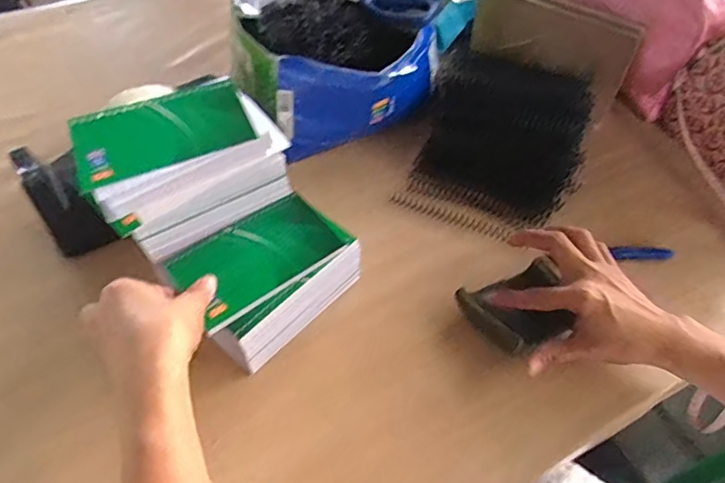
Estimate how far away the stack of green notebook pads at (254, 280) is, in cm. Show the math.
Endpoints: (210, 337), (336, 224)
Actual span ≈ 14.9 cm
Span in the image = √((336 - 210)² + (337 - 224)²) = 169 px
Focal length ≈ 540 px
Distance = focal length · actual span / span in the image = 540 · 14.9 / 169 = 47.6 cm
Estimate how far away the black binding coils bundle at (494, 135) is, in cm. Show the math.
Endpoints: (531, 64), (471, 231)
Actual span ≈ 18.9 cm
Span in the image = √((531 - 471)² + (231 - 64)²) = 177 px
Distance = focal length · actual span / span in the image = 540 · 18.9 / 177 = 57.7 cm
